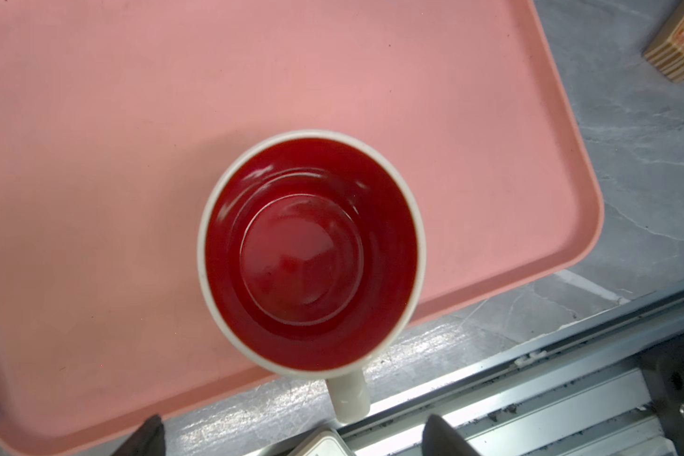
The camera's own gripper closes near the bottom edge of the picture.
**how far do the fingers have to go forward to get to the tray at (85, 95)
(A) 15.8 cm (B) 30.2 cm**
(A)

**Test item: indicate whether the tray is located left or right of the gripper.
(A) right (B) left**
(B)

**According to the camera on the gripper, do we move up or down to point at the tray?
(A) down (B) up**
(B)

